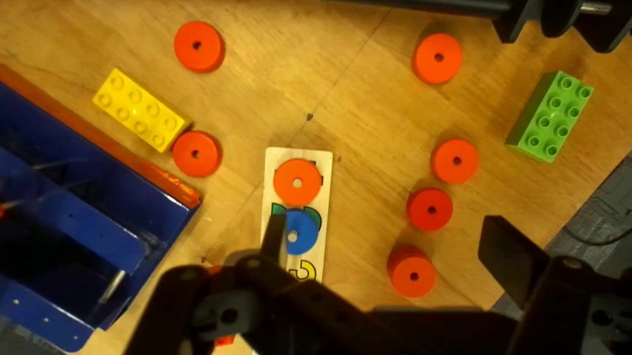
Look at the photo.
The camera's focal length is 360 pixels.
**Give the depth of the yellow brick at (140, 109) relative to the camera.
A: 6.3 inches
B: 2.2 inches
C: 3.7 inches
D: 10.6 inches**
D

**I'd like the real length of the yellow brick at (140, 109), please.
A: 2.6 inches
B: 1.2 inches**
A

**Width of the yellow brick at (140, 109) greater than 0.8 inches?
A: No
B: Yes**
B

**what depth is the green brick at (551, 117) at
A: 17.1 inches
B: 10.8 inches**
B

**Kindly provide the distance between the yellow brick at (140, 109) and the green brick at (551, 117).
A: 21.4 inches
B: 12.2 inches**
B

